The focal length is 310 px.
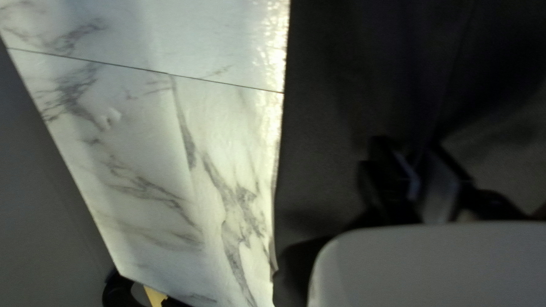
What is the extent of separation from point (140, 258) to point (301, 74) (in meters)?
0.318

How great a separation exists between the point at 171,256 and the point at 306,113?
0.816ft

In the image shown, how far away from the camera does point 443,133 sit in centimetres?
14.9

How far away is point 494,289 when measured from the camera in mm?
62

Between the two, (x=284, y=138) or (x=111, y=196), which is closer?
(x=284, y=138)

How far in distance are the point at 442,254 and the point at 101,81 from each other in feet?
0.787

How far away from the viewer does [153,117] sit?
0.226 metres

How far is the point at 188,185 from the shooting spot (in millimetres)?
255

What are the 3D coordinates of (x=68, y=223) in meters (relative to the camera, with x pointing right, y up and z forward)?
(-0.233, -0.070, 0.348)

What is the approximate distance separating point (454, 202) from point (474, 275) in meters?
0.060

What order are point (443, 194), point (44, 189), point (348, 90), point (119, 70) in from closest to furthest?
point (443, 194) < point (348, 90) < point (119, 70) < point (44, 189)

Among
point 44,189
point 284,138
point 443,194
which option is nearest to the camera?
point 443,194

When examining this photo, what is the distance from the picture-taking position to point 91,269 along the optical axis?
394 mm

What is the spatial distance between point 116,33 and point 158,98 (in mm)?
46

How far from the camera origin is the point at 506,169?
146 millimetres

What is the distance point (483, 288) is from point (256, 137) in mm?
152

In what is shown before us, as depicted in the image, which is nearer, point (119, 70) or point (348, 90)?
point (348, 90)

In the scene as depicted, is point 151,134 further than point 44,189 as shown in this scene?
No

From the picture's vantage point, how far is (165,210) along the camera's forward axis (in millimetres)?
290

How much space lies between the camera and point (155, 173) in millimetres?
263

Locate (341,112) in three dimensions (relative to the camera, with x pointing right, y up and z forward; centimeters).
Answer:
(3.6, 2.6, 16.4)

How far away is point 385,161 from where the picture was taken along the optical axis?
0.424 feet

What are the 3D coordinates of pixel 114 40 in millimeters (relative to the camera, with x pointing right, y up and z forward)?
(-103, 78, 198)
